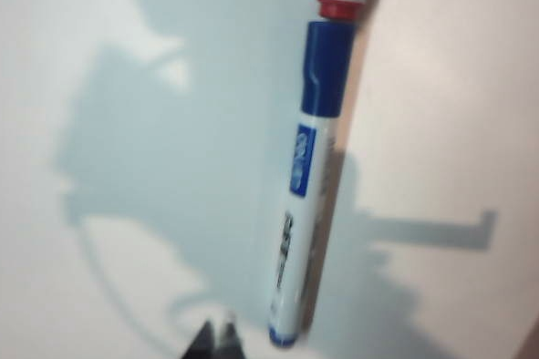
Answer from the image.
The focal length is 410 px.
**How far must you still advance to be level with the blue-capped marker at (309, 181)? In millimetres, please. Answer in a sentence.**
The fingertips would draw level with the blue-capped marker at (309, 181) after a forward move of 71 millimetres.

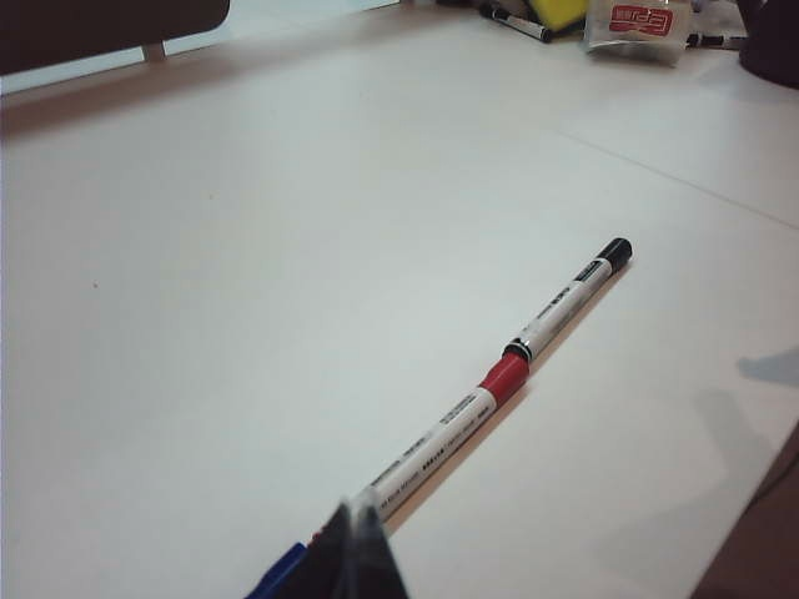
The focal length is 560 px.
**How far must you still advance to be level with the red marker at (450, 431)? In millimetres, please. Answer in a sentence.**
The fingertips would draw level with the red marker at (450, 431) after a forward move of 141 millimetres.

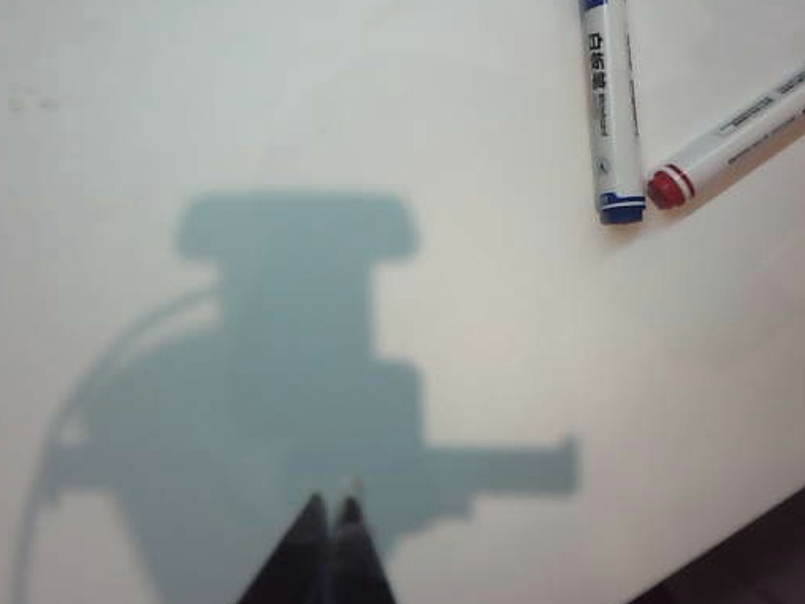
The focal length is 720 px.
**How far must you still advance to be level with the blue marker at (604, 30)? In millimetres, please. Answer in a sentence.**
The fingertips would draw level with the blue marker at (604, 30) after a forward move of 206 millimetres.

